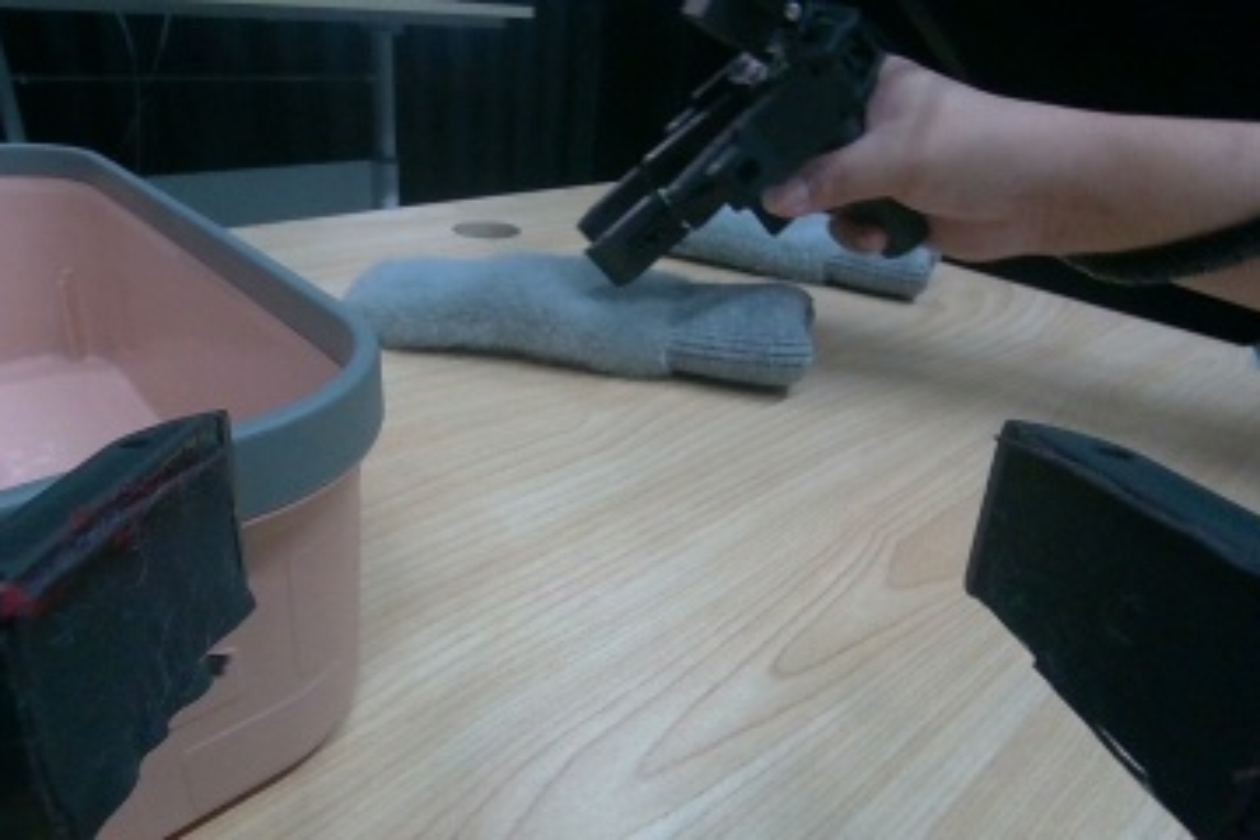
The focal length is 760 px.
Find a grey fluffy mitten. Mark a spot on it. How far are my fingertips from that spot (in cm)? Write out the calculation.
Where the fingertips would meet: at (600, 471), depth ≈ 11.4 cm
Grey fluffy mitten: at (516, 306), depth ≈ 34.8 cm
Forward = object depth − fingertip depth = 34.8 − 11.4 = 23.4 cm
Right of the fingertips ≈ -1.9 cm
Down from the fingertips ≈ -6.0 cm
Distance = √(forward² + right² + down²) = √(23.4² + (-1.9)² + (-6.0)²) = 24.2 cm
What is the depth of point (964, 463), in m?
0.298
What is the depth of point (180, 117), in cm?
163.9
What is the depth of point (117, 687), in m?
0.065
